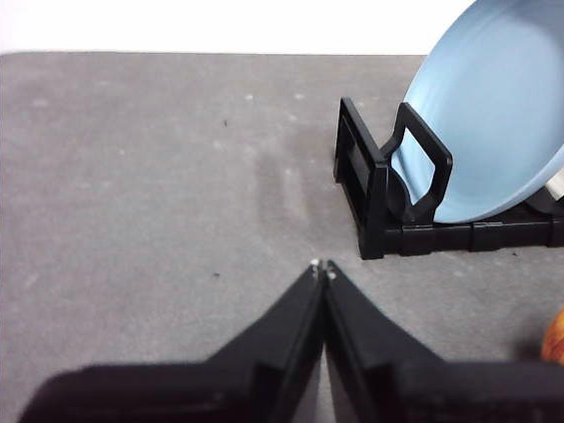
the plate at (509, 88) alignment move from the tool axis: right: 0.145 meters; up: 0.018 meters
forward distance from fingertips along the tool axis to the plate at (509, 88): 0.242 meters
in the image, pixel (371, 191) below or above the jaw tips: above
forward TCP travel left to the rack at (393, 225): 0.188 meters
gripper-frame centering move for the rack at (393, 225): right: 0.052 meters; down: 0.074 meters
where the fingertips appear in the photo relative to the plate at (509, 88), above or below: below
